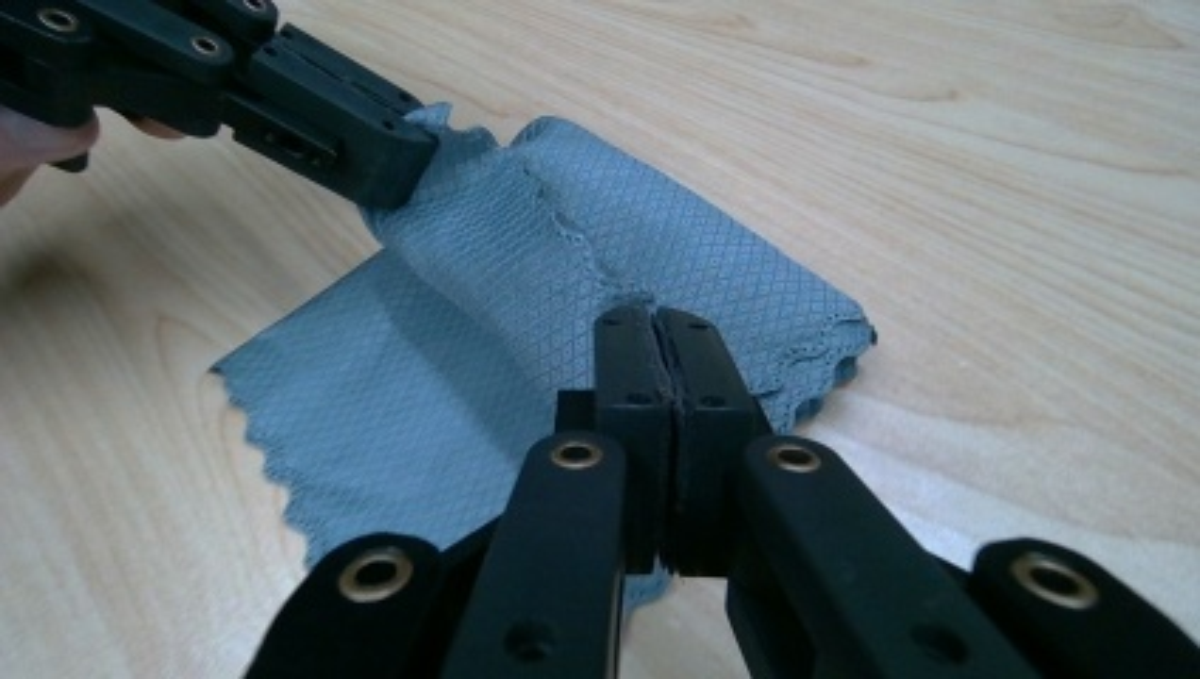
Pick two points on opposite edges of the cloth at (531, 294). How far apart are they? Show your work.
Physical span ~ 14.0 cm
Opposite edges: (231, 396), (738, 224)
Span in the image = sqrt((738 - 231)**2 + (396 - 224)**2) = 535 px
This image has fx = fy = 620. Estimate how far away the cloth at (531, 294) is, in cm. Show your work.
Depth = focal length * physical span / span in the image = 620 * 14.0 / 535 = 16.2 cm
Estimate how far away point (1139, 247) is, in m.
0.161
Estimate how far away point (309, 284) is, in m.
0.187
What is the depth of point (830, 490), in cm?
6.4
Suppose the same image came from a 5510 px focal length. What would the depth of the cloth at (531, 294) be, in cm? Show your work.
Depth = focal length * physical span / span in the image = 5510 * 14.0 / 535 = 144.2 cm
